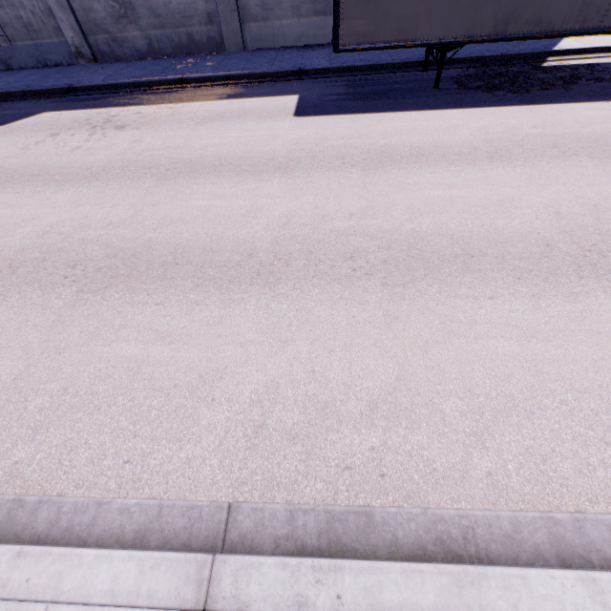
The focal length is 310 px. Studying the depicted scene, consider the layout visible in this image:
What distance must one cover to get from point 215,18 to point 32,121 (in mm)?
9823

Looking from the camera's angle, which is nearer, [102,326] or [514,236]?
[102,326]

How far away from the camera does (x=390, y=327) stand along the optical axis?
4.19 m

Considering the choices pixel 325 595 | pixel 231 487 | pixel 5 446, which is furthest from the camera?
pixel 5 446

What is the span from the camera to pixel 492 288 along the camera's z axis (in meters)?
4.52

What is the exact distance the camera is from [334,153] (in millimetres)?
7824

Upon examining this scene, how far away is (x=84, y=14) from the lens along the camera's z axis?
14.9 meters

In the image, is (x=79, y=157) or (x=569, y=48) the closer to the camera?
(x=79, y=157)

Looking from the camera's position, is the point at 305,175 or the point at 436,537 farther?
the point at 305,175

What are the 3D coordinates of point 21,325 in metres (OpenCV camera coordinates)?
(-4.36, 0.30, 4.69)

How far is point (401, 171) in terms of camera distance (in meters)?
6.98

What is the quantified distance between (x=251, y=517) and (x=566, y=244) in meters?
6.05

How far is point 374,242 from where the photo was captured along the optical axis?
5.39m

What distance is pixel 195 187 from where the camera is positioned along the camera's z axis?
7145 millimetres

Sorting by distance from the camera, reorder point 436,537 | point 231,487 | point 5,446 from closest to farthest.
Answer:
point 436,537 → point 231,487 → point 5,446

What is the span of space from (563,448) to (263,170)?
24.3 feet

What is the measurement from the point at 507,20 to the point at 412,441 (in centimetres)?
1238

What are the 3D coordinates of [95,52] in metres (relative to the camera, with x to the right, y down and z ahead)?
(-10.99, -13.24, 16.02)

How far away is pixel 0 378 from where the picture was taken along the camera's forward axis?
4086 millimetres

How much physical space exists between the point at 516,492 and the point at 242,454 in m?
2.70

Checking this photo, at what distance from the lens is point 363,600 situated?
2.26 meters

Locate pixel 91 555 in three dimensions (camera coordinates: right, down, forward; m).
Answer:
(-1.79, 2.08, 2.55)

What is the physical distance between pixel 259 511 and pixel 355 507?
90 cm
